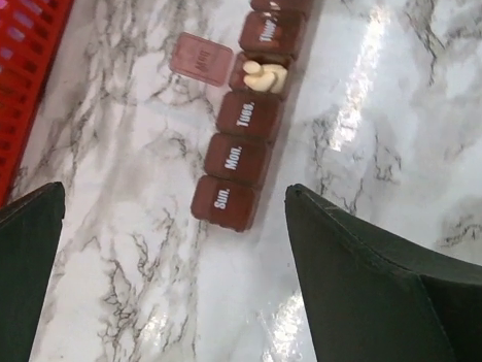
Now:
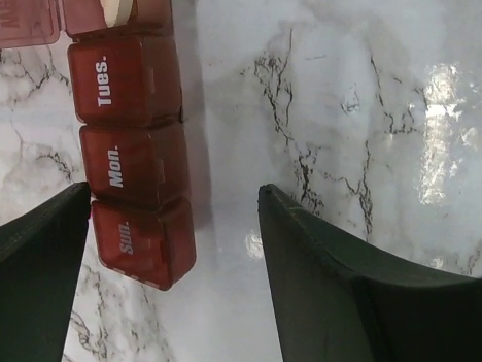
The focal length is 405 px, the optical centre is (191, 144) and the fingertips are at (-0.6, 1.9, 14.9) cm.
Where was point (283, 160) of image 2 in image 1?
[312, 177]
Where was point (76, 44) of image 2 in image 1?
[233, 92]
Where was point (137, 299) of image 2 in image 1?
[189, 244]
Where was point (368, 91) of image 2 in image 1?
[370, 152]
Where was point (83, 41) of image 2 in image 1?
[238, 92]
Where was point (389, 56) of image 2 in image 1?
[386, 136]
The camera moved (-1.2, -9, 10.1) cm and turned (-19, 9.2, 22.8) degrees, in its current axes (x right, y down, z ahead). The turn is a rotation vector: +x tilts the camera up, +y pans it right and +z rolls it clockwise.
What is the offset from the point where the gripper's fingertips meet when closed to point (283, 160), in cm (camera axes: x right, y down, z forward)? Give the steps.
Same point in image 1: (312, 177)
Lens distortion: small
Without the rotation = (312, 177) rotated by (19, -9.2, -22.8) degrees = (225, 7)
Disparity in y = 7 - 160 = -153 px
Pixels from centre = 7 - 144 = -137 px
Depth = (focal length × move down - pixels from centre × move ahead) / disparity = (405 × (-9) - (-137) × 10.1) / (-153) = (-3645 - (-1383.7)) / (-153) = -2261.3 / (-153) = 14.8 cm
Right of the camera = (x - centre x) × depth / focal length = (283 - 191) × 14.8 / 405 = 3.4 cm
Down from the camera = (y - centre y) × depth / focal length = (160 - 144) × 14.8 / 405 = 0.6 cm
From the fingertips = (right, down, depth) - fingertips = (3.4, 0.6, 14.8) - (-0.6, 1.9, 14.9) = (4.0, -1.3, -0.1) cm
If I closed now, would that point be between the fingertips? maybe
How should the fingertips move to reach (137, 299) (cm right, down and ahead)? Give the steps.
Same point in image 1: (189, 244)
Lens distortion: small
Without the rotation = (189, 244) rotated by (19, -9.2, -22.8) degrees = (138, 117)
Disparity in y = 117 - 299 = -182 px
Pixels from centre = 117 - 144 = -27 px
Depth = (focal length × move down - pixels from centre × move ahead) / disparity = (405 × (-9) - (-27) × 10.1) / (-182) = (-3645 - (-272.7)) / (-182) = -3372.3 / (-182) = 18.5 cm
Right of the camera = (x - centre x) × depth / focal length = (137 - 191) × 18.5 / 405 = -2.5 cm
Down from the camera = (y - centre y) × depth / focal length = (299 - 144) × 18.5 / 405 = 7.1 cm
From the fingertips = (right, down, depth) - fingertips = (-2.5, 7.1, 18.5) - (-0.6, 1.9, 14.9) = (-1.9, 5.2, 3.6) cm
If I closed now, would that point be between the fingertips? no
